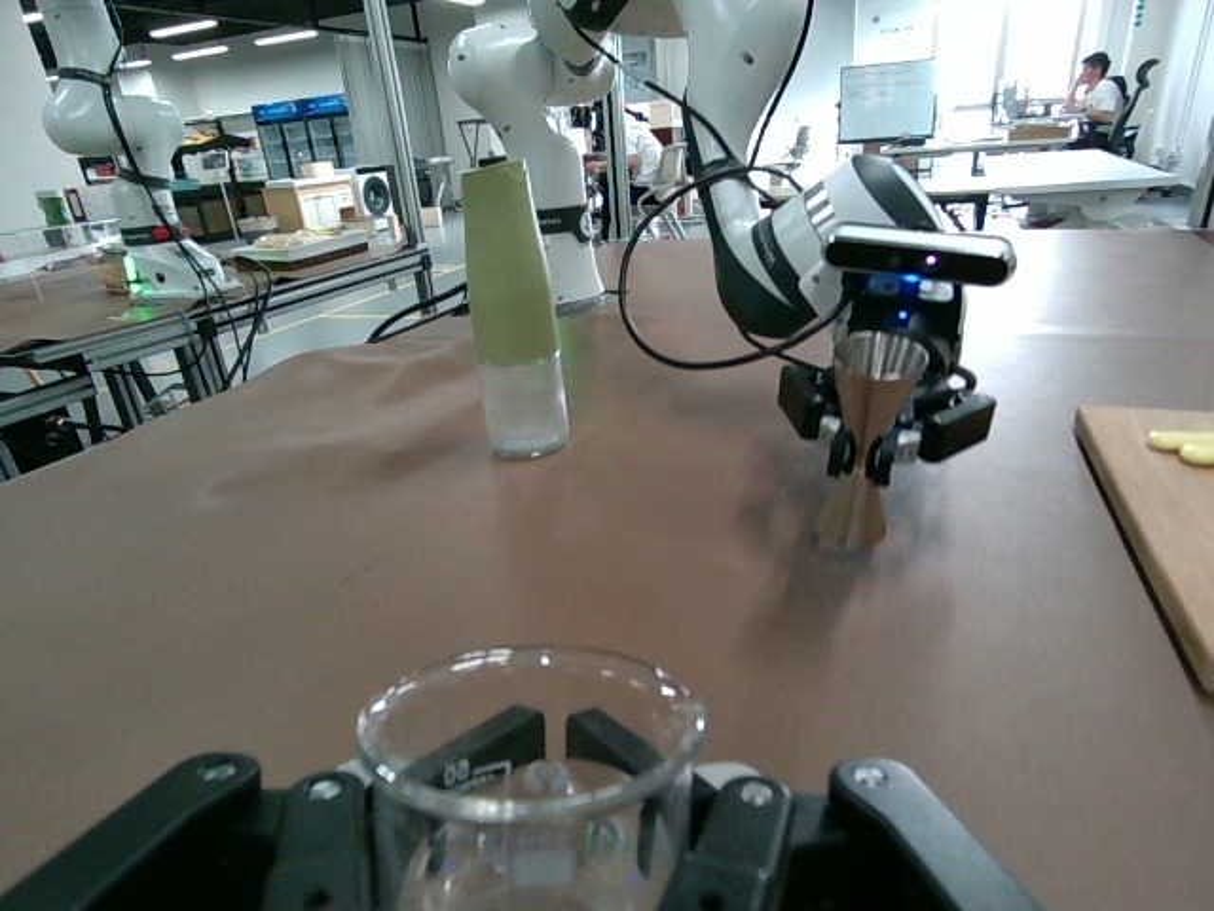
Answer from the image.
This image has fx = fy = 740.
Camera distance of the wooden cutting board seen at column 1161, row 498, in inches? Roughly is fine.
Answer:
18in
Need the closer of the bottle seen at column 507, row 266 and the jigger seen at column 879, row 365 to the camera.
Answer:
the jigger
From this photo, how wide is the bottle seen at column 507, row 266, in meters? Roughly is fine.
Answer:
0.06m
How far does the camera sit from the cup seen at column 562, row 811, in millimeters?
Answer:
102mm
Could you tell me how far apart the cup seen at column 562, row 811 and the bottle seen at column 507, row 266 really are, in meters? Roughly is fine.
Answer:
0.51m
